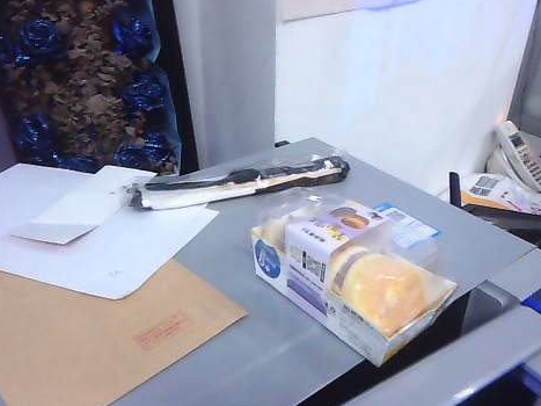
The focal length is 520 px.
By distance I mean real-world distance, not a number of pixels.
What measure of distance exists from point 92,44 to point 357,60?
1.157ft

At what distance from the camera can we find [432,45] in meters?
0.831

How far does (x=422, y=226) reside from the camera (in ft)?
1.502

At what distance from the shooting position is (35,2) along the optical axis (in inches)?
22.79

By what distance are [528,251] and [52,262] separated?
378mm

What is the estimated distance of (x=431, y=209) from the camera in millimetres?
485

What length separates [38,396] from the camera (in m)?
0.299

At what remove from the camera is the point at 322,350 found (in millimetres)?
332

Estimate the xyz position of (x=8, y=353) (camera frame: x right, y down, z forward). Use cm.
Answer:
(-15.7, 9.0, 32.6)

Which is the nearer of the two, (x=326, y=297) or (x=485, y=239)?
(x=326, y=297)

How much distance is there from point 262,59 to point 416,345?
45.4 cm

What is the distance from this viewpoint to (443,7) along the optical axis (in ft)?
2.641

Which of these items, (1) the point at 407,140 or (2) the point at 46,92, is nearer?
(2) the point at 46,92

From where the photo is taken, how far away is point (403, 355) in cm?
34.0

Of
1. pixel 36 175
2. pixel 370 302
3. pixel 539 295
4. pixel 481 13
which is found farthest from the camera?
pixel 481 13

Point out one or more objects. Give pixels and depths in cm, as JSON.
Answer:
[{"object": "brown envelope", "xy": [71, 339], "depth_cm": 33.6}]

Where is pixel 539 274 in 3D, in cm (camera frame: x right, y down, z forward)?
(21.2, 5.6, 40.6)

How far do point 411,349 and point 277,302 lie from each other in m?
0.097
